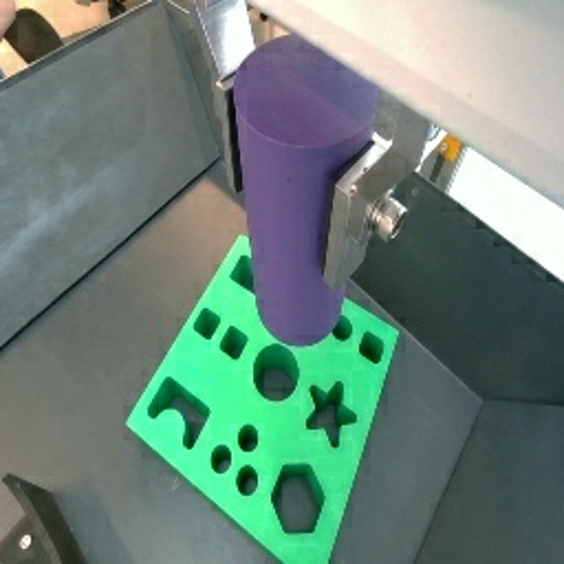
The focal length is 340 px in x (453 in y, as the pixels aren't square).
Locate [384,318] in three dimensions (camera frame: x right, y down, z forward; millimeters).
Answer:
(153, 39, 484)

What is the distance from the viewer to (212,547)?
36.1cm

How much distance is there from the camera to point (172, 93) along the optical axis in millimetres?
566

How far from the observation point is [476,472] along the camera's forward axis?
14.86 inches

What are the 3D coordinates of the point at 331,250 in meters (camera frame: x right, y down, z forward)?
(0.021, -0.009, 0.130)

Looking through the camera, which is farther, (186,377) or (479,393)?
(479,393)

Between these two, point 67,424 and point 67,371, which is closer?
point 67,424

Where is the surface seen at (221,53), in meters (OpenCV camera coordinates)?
(-0.021, -0.066, 0.131)

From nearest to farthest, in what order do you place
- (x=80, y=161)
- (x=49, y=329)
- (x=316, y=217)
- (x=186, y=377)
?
(x=316, y=217) → (x=186, y=377) → (x=49, y=329) → (x=80, y=161)

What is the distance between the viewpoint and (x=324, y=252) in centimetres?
14.4

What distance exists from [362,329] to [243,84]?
0.332 m

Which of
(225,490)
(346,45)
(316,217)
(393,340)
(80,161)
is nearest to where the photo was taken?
(346,45)

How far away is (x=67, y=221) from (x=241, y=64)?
1.490ft

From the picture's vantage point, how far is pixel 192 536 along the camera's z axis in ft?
1.197

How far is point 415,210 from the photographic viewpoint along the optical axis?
0.401 meters

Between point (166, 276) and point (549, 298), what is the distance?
1.517ft

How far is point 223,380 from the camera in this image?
1.272 feet

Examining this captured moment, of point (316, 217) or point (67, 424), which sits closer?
point (316, 217)

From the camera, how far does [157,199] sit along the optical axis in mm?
552

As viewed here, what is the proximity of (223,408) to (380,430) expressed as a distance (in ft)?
0.628

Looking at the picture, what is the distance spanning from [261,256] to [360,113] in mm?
62

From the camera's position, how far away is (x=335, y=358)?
40.2cm

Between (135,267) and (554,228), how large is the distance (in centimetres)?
66.3
